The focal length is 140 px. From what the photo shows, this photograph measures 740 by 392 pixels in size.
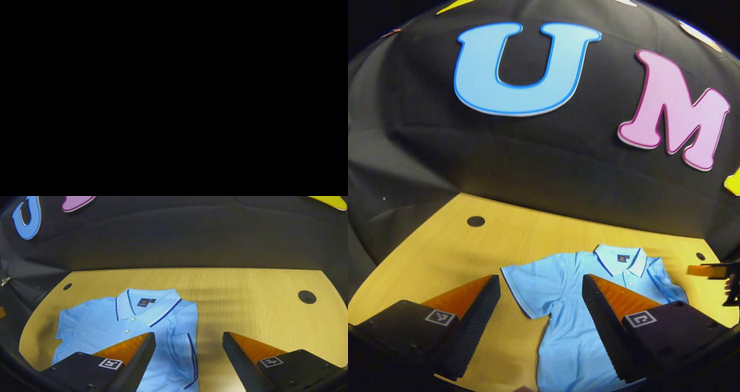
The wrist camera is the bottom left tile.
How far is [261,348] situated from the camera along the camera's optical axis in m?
0.10

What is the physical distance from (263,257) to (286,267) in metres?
0.11

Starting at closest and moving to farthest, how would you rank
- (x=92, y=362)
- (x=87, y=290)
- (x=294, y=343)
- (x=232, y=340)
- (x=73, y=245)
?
(x=92, y=362)
(x=232, y=340)
(x=294, y=343)
(x=73, y=245)
(x=87, y=290)

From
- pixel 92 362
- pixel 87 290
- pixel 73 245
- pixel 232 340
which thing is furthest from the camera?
pixel 87 290

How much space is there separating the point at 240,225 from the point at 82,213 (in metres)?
0.38

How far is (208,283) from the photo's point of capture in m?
0.36

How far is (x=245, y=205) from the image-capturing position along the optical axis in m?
0.18

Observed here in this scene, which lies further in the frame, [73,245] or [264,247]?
[73,245]

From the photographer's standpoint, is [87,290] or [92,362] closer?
[92,362]

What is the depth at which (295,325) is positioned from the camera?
207mm

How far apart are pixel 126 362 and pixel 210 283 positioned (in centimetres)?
31.6

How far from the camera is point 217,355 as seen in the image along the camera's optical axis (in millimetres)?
220

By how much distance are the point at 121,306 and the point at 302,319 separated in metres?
0.44

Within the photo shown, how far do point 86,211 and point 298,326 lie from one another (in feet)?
1.88

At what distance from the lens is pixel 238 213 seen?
0.680ft

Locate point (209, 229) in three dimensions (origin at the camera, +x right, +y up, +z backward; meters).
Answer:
(0.077, 0.158, -0.267)

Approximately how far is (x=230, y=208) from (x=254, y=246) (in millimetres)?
138

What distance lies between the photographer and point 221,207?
0.20m

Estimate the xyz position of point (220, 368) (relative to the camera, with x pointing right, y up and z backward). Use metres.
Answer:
(0.075, -0.150, -0.199)

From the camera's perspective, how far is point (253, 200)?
169mm

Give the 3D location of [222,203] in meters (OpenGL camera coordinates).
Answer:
(0.088, 0.189, -0.194)

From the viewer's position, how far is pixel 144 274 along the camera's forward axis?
0.46 metres

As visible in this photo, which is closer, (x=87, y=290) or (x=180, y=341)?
(x=180, y=341)
